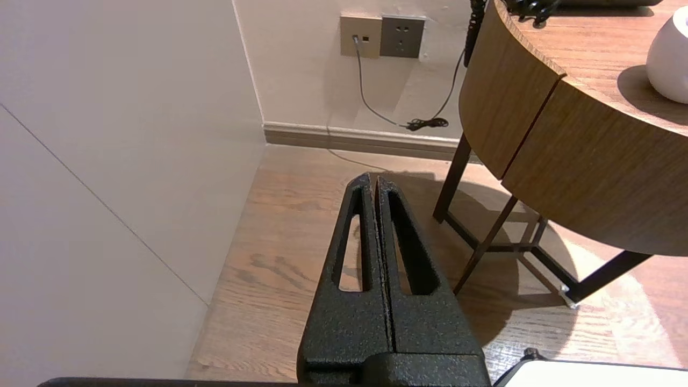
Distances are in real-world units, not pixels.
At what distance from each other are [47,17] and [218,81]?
0.358 metres

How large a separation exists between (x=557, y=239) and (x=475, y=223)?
0.670 feet

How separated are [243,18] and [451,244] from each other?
708 mm

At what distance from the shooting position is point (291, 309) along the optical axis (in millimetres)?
780

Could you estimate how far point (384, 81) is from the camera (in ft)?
2.689

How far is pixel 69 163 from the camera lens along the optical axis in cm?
41.3

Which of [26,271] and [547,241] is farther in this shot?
[547,241]

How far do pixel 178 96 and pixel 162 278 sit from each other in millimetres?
319

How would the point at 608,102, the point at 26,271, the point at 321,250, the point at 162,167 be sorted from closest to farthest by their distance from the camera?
1. the point at 608,102
2. the point at 26,271
3. the point at 162,167
4. the point at 321,250

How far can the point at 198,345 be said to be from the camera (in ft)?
2.464

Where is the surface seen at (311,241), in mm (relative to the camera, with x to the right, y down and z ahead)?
(-82, 106, 867)

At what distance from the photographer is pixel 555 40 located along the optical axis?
0.345 m

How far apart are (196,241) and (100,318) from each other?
0.244m

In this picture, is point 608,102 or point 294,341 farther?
point 294,341

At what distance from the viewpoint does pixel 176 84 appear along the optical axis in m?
0.584

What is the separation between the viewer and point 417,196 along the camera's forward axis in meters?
0.928

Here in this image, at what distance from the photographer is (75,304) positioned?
0.447 m

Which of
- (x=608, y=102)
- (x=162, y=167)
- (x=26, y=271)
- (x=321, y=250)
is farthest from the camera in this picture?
(x=321, y=250)

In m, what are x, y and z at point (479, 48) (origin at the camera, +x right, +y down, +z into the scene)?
(0.155, -0.172, 0.402)

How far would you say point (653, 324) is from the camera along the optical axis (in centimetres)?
74.0

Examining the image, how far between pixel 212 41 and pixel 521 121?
580 millimetres

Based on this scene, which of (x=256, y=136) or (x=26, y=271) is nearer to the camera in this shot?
(x=26, y=271)

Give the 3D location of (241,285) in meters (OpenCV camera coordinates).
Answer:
(-0.239, 0.202, 0.813)
